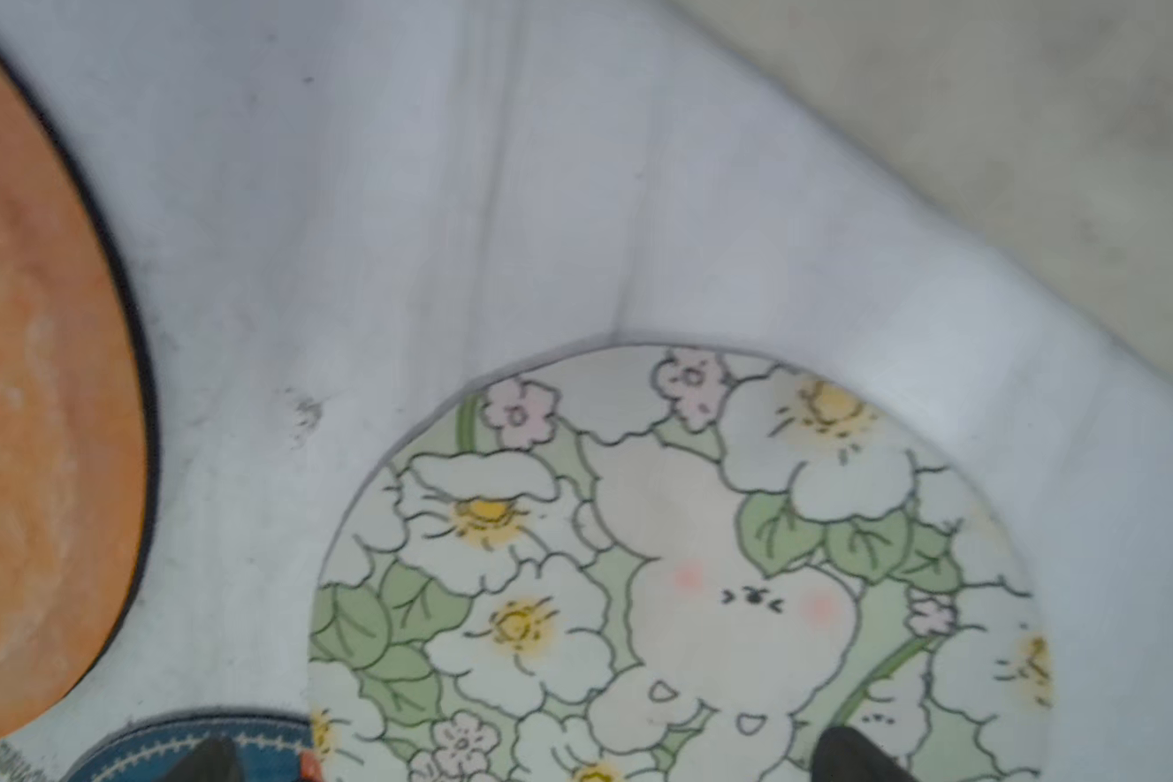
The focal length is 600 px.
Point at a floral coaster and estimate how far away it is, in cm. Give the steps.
Pixel: (666, 564)
Edge pixels: (311, 656), (1047, 656)
Apparent size = 1047 - 311 = 736 px
Actual size: about 18.5 cm
Distance = focal length * actual size / apparent size = 600 * 18.5 / 736 = 15.1 cm
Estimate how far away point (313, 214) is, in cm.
13.6
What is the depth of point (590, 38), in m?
0.120
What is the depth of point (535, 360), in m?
0.138
